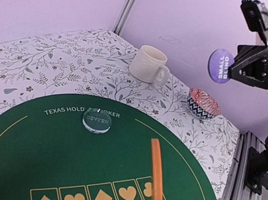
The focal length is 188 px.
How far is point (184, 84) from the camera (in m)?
0.694
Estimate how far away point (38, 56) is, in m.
0.414
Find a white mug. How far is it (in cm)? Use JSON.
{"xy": [148, 64], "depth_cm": 52.2}
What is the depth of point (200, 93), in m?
0.588
